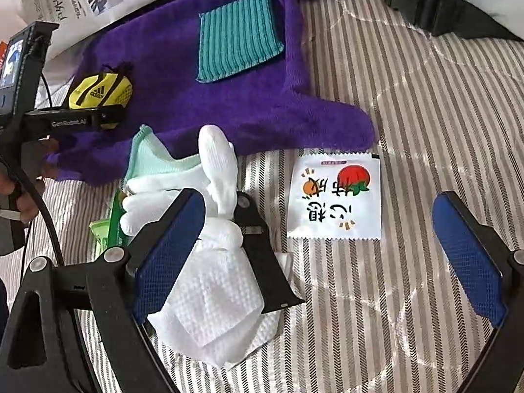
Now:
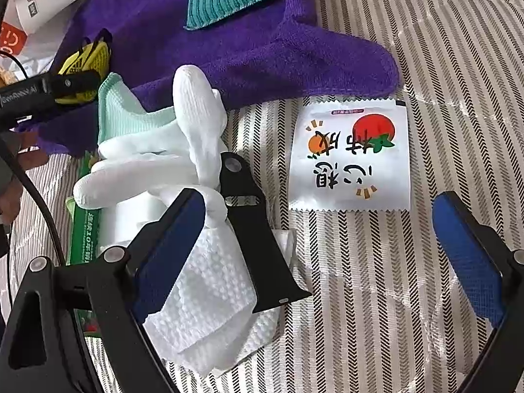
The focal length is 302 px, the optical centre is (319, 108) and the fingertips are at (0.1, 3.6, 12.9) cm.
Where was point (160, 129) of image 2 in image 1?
[185, 172]
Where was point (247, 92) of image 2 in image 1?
[253, 144]
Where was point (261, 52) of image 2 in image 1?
[266, 115]
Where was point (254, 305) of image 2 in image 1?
[261, 309]
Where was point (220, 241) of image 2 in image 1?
[236, 260]
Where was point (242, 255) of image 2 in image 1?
[252, 271]
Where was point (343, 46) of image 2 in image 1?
[331, 112]
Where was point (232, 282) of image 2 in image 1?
[245, 291]
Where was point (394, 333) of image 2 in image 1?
[368, 331]
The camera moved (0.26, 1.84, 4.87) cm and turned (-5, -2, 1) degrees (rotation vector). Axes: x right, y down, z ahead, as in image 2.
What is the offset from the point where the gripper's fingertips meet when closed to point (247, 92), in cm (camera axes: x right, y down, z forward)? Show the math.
Match in image 1: (253, 144)
Lens distortion: small
Without the rotation = (253, 144) rotated by (5, 2, -1) degrees = (265, 118)
Disparity in y = 118 − 92 = 26 px
Pixels from centre = 118 − 108 = 10 px
Depth = (focal length × move down − pixels from centre × move ahead) / disparity = (302 × 1.84 − 10 × 4.87) / 26 = (555.68 − 48.7) / 26 = 506.98 / 26 = 19.5 cm
Right of the camera = (x − centre x) × depth / focal length = (247 − 319) × 19.5 / 302 = -4.6 cm
Down from the camera = (y − centre y) × depth / focal length = (92 − 108) × 19.5 / 302 = -1.0 cm
From the fingertips = (right, down, depth) − fingertips = (-4.6, -1.0, 19.5) − (0.1, 3.6, 12.9) = (-4.7, -4.6, 6.6) cm
Would closing now pinch that exact spot? no
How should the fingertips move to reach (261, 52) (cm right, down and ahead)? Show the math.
Match in image 1: (266, 115)
Lens distortion: small
Without the rotation = (266, 115) rotated by (5, 2, -1) degrees = (277, 89)
Disparity in y = 89 − 52 = 37 px
Pixels from centre = 89 − 108 = -19 px
Depth = (focal length × move down − pixels from centre × move ahead) / disparity = (302 × 1.84 − (-19) × 4.87) / 37 = (555.68 − (-92.53)) / 37 = 648.21 / 37 = 17.5 cm
Right of the camera = (x − centre x) × depth / focal length = (261 − 319) × 17.5 / 302 = -3.4 cm
Down from the camera = (y − centre y) × depth / focal length = (52 − 108) × 17.5 / 302 = -3.2 cm
From the fingertips = (right, down, depth) − fingertips = (-3.4, -3.2, 17.5) − (0.1, 3.6, 12.9) = (-3.5, -6.8, 4.6) cm
Would closing now pinch that exact spot? no
